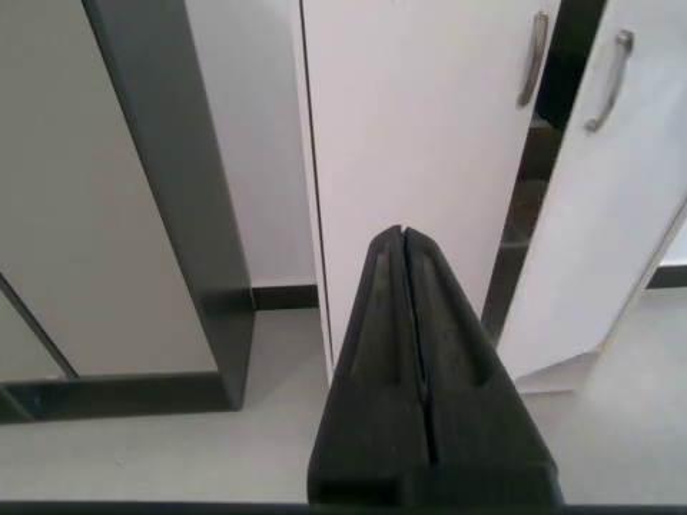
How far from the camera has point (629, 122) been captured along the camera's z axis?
1.965 ft

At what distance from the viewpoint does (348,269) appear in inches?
29.85

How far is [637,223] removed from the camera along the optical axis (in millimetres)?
731

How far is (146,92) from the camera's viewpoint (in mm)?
616

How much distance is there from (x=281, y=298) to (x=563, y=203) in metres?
0.813

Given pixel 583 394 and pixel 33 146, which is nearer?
pixel 33 146

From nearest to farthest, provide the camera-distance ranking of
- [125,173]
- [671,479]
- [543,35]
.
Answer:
1. [543,35]
2. [125,173]
3. [671,479]

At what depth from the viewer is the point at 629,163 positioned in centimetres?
64.6

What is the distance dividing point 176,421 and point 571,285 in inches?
34.95

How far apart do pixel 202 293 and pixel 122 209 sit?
0.216m

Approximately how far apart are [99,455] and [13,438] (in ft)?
0.692

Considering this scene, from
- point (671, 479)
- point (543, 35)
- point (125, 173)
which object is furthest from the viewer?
point (671, 479)

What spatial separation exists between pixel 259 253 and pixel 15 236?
571mm

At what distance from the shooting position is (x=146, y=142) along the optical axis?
0.608m

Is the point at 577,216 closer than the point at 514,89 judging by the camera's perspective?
No

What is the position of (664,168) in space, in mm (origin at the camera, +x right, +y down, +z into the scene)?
(468, -131, 662)

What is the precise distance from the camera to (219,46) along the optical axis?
847mm

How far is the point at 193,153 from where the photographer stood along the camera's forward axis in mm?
814

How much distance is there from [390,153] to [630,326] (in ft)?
3.123

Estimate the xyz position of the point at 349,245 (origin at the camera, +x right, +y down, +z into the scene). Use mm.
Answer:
(9, -18, 724)

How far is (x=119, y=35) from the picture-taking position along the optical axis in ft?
1.791

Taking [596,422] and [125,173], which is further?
[596,422]

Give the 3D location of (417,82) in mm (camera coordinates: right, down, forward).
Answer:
(86, -207, 552)
